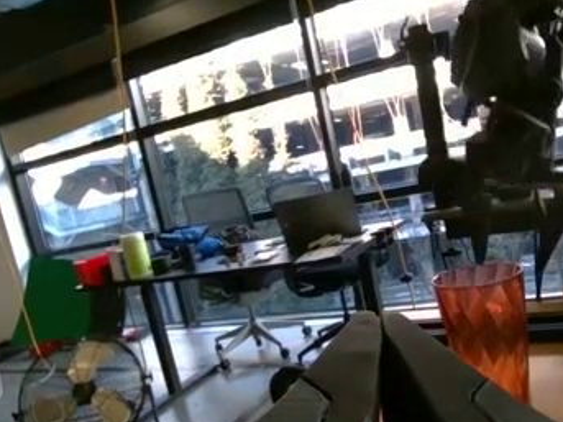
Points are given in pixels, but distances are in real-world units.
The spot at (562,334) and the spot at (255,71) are 3.3 m apart.
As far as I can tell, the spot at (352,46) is 3.4 m from the camera.
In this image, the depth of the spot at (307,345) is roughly 3.3 m.
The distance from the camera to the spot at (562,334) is 0.7 m.
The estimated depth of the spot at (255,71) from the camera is 3.7 m.
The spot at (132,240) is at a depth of 2.7 m.
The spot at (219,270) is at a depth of 2.4 m.
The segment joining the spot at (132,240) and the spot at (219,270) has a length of 0.6 m.
